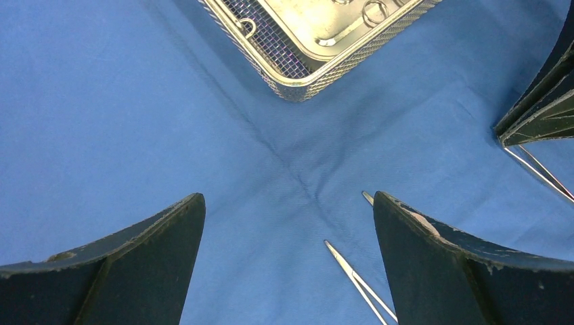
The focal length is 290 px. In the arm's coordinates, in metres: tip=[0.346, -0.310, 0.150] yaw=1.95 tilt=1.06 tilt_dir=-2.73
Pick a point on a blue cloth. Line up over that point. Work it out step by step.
Blue cloth: pixel (146, 121)
Where the gripper would land: (297, 207)
Gap right in the image ~ -0.153 m
Gap up in the image ~ 0.086 m
Image right, in the arm's axes = (cos(yaw), sin(yaw)) = (cos(1.95), sin(1.95)) = (-0.370, 0.929)
Image up, in the arm's axes = (-sin(yaw), cos(yaw)) = (-0.929, -0.370)
Move = gap right * image right + gap up * image up = -0.153 * (-0.370, 0.929) + 0.086 * (-0.929, -0.370) = (-0.023, -0.174) m
Goal = tip + move = (0.346, -0.310) + (-0.023, -0.174) = (0.323, -0.484) m
Length of the move = sqrt((-0.023)**2 + (-0.174)**2) = 0.176 m
Lined up before moving (within 0.02 m)? 0.176 >= 0.02, so no
